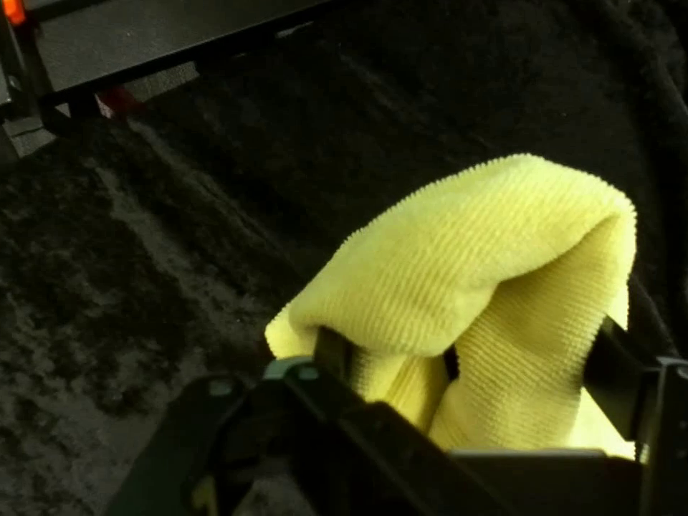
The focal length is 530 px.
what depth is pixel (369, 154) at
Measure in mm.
Estimated at 221mm.
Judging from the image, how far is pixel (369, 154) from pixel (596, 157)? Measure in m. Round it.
Roughly 0.09m in a straight line.
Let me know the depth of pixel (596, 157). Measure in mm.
215mm.
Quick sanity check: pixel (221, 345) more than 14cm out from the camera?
yes
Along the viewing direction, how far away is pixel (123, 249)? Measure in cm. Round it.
Approximately 22cm.
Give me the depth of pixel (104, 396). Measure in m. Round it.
That's 0.21m.
